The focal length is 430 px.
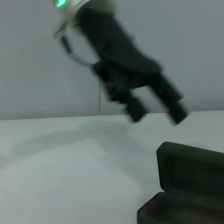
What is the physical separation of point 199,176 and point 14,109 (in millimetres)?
429

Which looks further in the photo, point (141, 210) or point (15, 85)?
point (15, 85)

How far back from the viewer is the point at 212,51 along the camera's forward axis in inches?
33.13

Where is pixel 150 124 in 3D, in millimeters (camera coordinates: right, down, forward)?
(69, 23, 790)

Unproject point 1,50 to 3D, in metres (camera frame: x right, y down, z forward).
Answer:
(-0.197, -0.111, 0.765)

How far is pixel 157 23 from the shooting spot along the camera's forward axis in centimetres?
79.4

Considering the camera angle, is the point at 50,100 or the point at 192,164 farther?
the point at 50,100

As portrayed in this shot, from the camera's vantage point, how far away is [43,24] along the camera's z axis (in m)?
0.758

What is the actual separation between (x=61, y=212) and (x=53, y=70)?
358 millimetres

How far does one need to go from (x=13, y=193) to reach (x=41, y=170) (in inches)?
2.68

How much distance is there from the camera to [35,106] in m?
0.815

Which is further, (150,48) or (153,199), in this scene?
(150,48)

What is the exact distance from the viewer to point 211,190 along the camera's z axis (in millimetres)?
495

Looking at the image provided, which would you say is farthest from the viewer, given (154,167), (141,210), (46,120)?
(46,120)

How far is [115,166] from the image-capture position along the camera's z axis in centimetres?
61.3

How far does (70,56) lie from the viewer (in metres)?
0.790

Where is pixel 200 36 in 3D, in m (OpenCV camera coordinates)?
(0.167, -0.142, 0.824)

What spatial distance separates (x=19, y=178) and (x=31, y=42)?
29.2cm

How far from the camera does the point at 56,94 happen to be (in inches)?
31.99

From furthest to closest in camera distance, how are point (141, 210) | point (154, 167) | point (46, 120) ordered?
point (46, 120), point (154, 167), point (141, 210)

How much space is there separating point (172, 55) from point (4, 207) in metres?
0.460

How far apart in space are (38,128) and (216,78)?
0.368m

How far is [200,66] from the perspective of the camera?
84.8 cm
